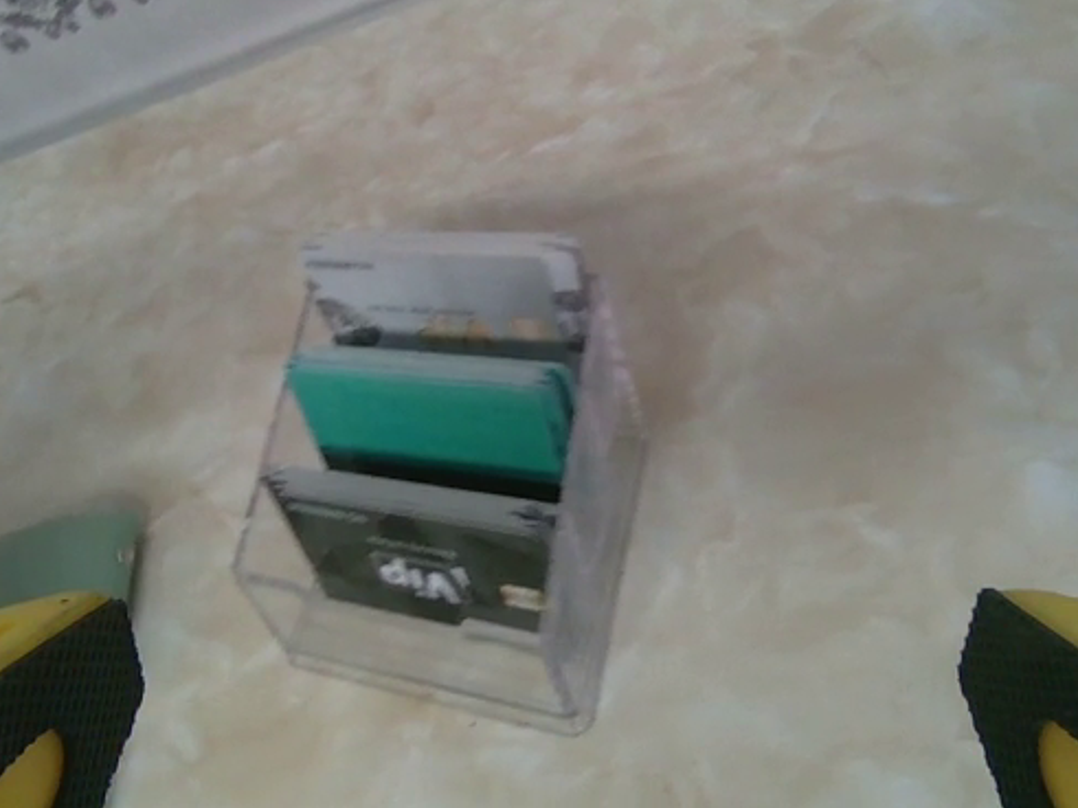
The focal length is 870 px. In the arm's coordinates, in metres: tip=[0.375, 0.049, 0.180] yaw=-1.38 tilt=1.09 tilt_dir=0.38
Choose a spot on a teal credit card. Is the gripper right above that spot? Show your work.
Teal credit card: at (490, 418)
Where the gripper would land: (762, 787)
Offset right in the image ~ -0.054 m
Offset up in the image ~ 0.088 m
Image right, in the arm's axes = (cos(yaw), sin(yaw)) = (cos(-1.38), sin(-1.38)) = (0.190, -0.982)
Image up, in the arm's axes = (-sin(yaw), cos(yaw)) = (0.982, 0.190)
Move = offset right * image right + offset up * image up = -0.054 * (0.190, -0.982) + 0.088 * (0.982, 0.190) = (0.076, 0.070) m
Target = tip + move = (0.375, 0.049) + (0.076, 0.070) = (0.451, 0.119) m
Length of the move = sqrt(0.076**2 + 0.070**2) = 0.103 m
Lined up (within 0.02 m)? 0.103 >= 0.02, so no
